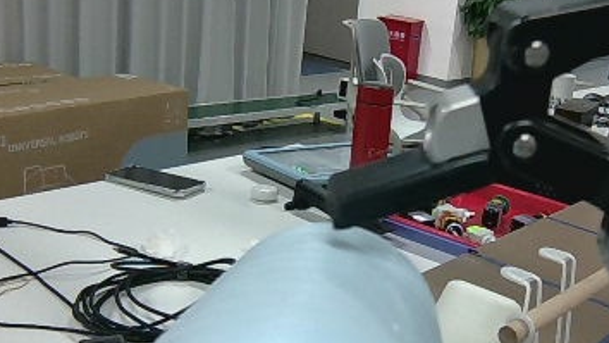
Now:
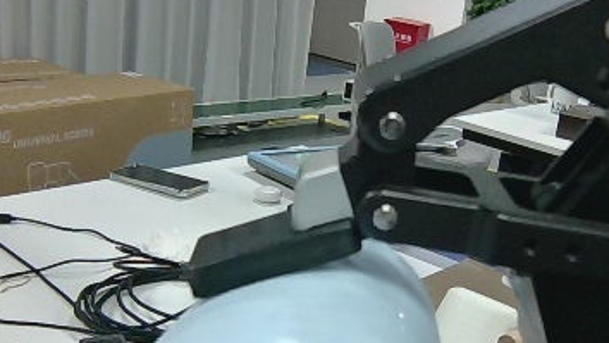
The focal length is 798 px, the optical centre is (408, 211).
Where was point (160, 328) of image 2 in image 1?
[160, 328]
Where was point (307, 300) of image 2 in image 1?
[306, 287]
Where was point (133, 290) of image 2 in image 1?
[131, 291]
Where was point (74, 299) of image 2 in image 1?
[73, 300]
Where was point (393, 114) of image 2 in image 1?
moved
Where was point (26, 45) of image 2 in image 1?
[19, 49]
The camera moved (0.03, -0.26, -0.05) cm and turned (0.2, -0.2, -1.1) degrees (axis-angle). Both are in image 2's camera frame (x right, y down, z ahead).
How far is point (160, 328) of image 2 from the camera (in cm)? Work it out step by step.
Same point in image 1: (160, 328)
Lens distortion: small
Without the rotation = (160, 328) rotated by (-0.2, 0.2, 1.1) degrees = (161, 326)
Disparity in y = 326 - 328 = -2 px, too small to triangulate
Depth ≈ 91.8 cm
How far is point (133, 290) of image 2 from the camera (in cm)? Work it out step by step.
Same point in image 1: (131, 291)
Lens distortion: small
Without the rotation = (131, 291) rotated by (-0.2, 0.2, 1.1) degrees = (133, 288)
Disparity in y = 288 - 290 = -2 px, too small to triangulate
Depth ≈ 100.4 cm
